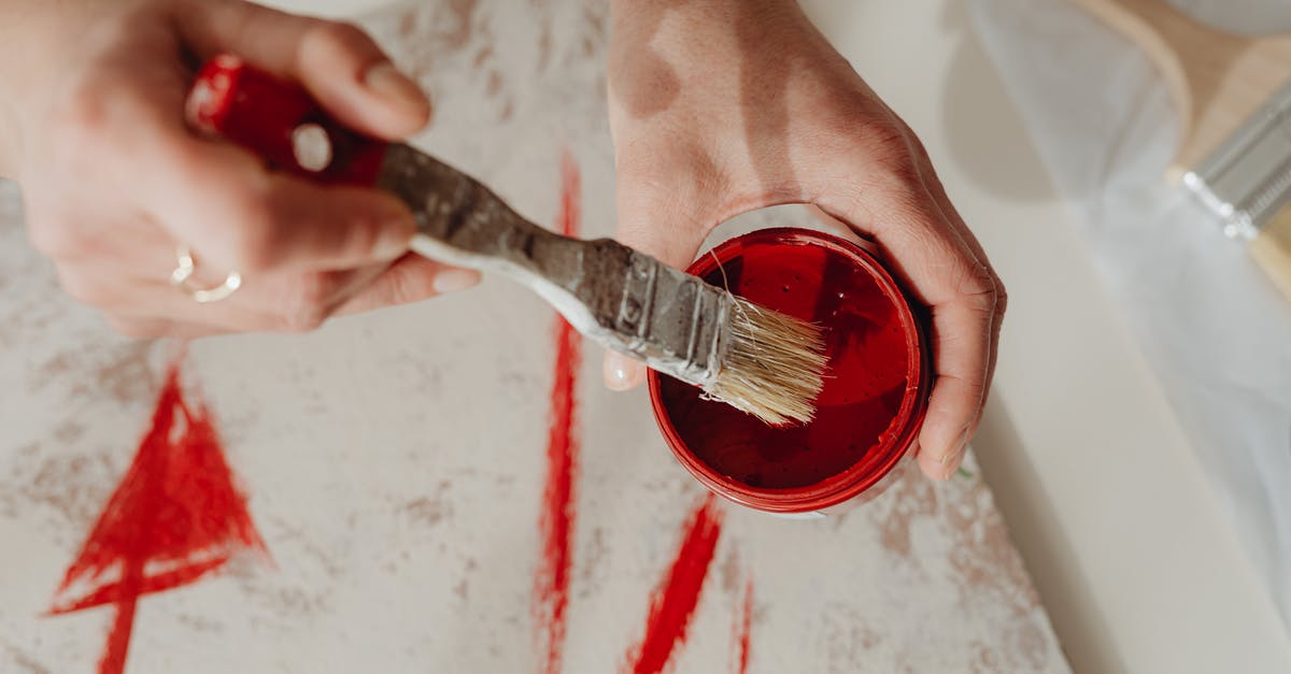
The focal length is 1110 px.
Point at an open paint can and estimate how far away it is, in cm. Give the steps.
Position in the image: (848, 393)
Opposite edges: (768, 511), (851, 242)
Size in the image = sqrt((851 - 768)^2 + (511 - 242)^2) = 282 px
Actual size ≈ 8.1 cm
Distance = focal length * actual size / size in the image = 1110 * 8.1 / 282 = 31.9 cm
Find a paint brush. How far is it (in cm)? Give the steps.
Position in the image: (531, 251)
Opposite edges: (196, 81), (816, 390)
Size in the image = sqrt((816 - 196)^2 + (390 - 81)^2) = 693 px
Actual size ≈ 16.0 cm
Distance = focal length * actual size / size in the image = 1110 * 16.0 / 693 = 25.6 cm
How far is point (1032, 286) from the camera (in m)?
0.465
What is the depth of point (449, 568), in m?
0.404
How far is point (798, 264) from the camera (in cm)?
33.0
